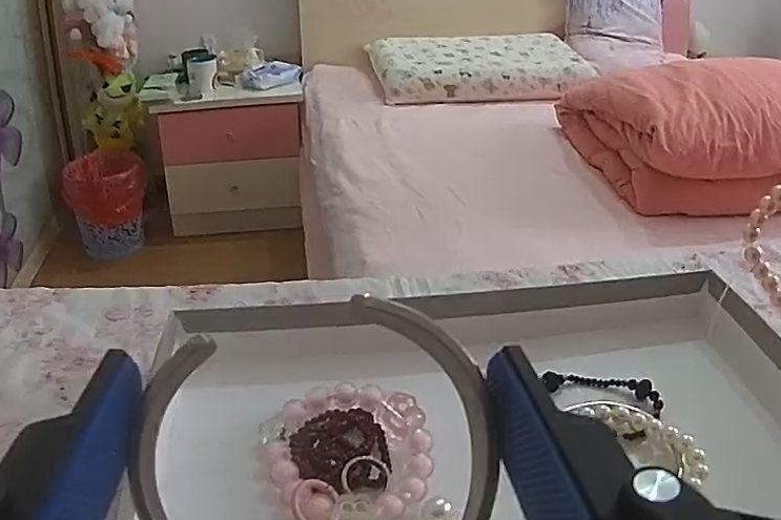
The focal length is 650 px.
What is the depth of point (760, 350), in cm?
29.2
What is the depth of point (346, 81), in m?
2.006
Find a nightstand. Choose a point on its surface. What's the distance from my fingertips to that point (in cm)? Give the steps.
Where the fingertips would meet: at (314, 370), depth ~ 13.1 cm
Nightstand: at (233, 144), depth ~ 196.6 cm
Forward = object depth - fingertip depth = 196.6 - 13.1 = 183.5 cm
Right of the fingertips ~ -25.1 cm
Down from the fingertips ~ -21.0 cm
Distance = sqrt(forward**2 + right**2 + down**2) = sqrt(183.5**2 + (-25.1)**2 + (-21.0)**2) = 186.4 cm
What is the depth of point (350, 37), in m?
2.125
